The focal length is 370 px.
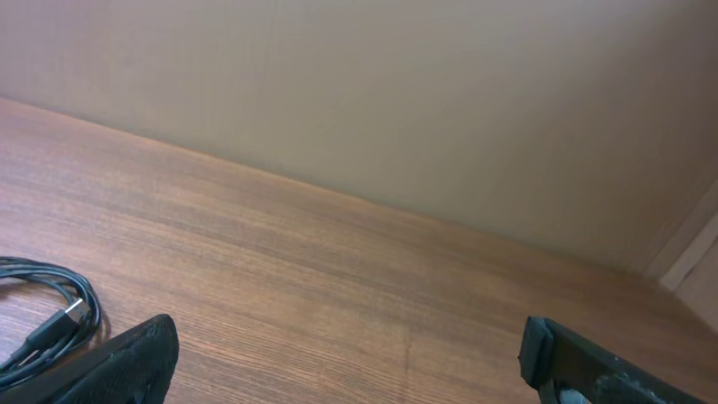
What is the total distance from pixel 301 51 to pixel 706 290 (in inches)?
29.33

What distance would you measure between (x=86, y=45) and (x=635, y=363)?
90.4 centimetres

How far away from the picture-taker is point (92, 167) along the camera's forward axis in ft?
1.647

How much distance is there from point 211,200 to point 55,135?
288 millimetres

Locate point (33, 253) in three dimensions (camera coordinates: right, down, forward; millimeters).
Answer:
(-304, 49, 340)

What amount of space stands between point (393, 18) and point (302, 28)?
0.448 ft

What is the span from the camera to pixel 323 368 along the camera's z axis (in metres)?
0.308

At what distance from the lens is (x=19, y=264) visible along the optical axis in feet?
1.014

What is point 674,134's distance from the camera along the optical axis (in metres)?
0.548

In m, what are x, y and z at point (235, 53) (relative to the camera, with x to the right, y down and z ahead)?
(-0.190, -0.233, 0.572)

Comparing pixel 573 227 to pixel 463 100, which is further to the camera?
pixel 573 227

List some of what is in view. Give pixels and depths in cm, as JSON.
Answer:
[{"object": "plain wall", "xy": [450, 101], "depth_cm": 56.6}]

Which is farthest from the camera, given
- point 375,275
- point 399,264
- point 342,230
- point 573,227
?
point 573,227

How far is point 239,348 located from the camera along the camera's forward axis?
12.01 inches

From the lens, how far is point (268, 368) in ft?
0.967

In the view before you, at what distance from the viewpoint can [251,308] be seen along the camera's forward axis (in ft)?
1.143

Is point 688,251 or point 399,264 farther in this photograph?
point 688,251

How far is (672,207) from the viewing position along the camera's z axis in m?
0.594
